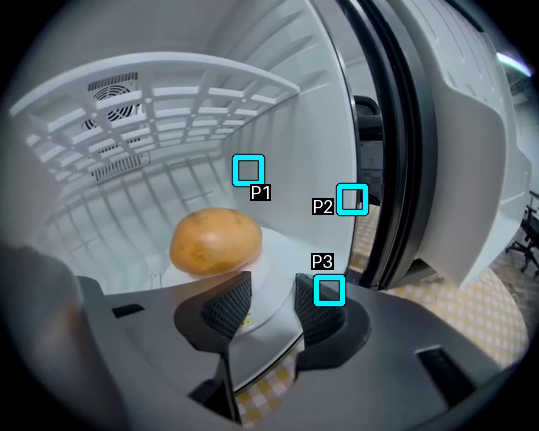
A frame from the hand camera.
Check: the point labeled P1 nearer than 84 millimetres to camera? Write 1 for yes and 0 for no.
0
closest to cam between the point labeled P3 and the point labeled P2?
The point labeled P3
